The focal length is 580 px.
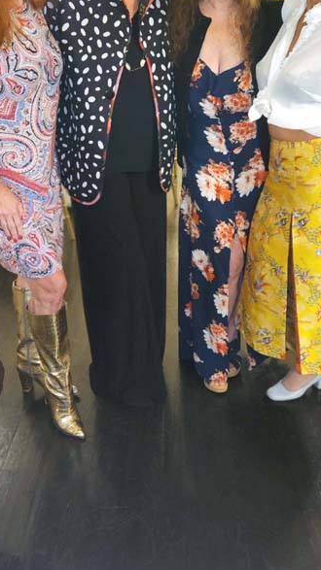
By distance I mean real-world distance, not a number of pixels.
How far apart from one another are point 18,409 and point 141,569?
2.66 feet

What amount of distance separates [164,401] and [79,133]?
1.01 m

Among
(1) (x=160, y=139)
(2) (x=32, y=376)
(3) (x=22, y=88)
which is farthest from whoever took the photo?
(2) (x=32, y=376)

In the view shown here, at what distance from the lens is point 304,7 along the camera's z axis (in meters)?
1.64

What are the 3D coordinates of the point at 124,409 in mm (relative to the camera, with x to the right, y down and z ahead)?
(-130, 441, 2091)

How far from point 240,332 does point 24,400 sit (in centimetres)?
86

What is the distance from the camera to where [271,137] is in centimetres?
173

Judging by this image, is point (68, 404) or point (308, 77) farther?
point (68, 404)

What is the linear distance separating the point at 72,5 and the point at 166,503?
1418mm

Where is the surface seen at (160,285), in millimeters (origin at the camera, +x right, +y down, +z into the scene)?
(-2, -1, 2033)

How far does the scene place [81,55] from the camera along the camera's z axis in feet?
5.10

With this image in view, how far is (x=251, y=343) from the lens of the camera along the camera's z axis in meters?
2.04

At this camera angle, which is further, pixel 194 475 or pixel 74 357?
pixel 74 357

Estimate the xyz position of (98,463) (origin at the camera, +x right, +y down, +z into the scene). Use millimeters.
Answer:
(-193, 559, 1852)

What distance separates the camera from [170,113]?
1712 millimetres

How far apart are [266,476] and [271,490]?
58 millimetres

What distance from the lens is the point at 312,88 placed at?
1.54 meters

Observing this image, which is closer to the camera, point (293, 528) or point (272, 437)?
point (293, 528)

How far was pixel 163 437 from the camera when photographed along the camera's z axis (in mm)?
1947

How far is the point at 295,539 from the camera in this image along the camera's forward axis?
5.17ft

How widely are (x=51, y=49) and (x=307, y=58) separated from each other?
2.25 ft

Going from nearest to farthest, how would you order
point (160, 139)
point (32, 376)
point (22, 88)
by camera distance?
point (22, 88)
point (160, 139)
point (32, 376)

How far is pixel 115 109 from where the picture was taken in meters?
1.64
